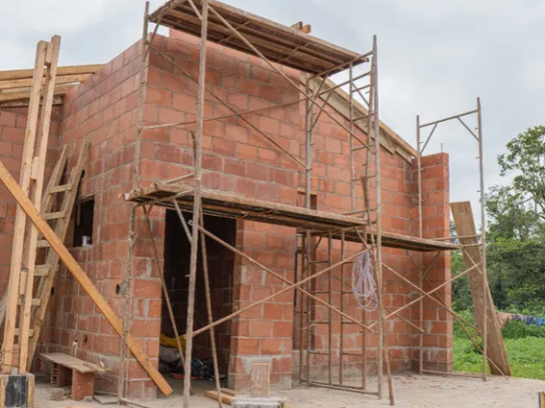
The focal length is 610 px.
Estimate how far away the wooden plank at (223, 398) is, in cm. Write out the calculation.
Edges: (205, 391), (233, 400)
Real size ≈ 34.9 cm
Apparent size = sqrt((233 - 205)^2 + (400 - 391)^2) = 29 px
Depth = focal length * real size / apparent size = 610 * 34.9 / 29 = 734.1 cm
